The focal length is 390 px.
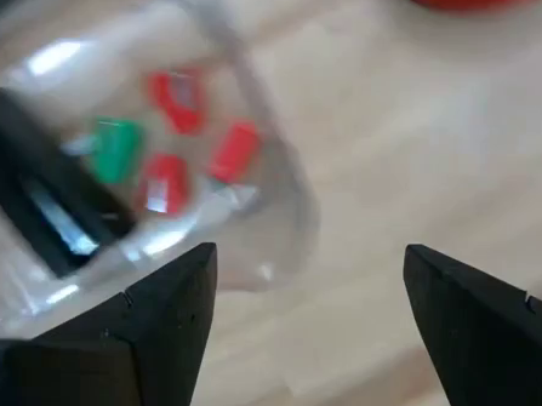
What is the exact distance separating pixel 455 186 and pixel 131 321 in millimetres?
233

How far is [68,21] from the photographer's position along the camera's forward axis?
24.0cm

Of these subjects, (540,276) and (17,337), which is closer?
(540,276)

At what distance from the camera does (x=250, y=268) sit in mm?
267

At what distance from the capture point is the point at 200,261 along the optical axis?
92 mm

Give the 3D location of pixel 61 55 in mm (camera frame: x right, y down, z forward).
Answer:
(-131, -93, 245)

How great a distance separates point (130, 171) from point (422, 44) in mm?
197

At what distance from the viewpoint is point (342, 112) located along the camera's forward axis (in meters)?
0.242

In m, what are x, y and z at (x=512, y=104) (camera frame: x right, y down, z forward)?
(0.147, -0.060, 0.235)

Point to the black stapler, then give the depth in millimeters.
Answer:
(33, 204), 234 millimeters

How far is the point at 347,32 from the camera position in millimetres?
233

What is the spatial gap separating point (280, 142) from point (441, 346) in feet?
0.587

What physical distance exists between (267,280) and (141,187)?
104 millimetres

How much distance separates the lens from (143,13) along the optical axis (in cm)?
23.7

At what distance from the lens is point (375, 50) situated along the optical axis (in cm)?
23.4

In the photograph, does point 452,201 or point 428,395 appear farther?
point 428,395

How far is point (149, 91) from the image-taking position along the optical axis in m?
0.246
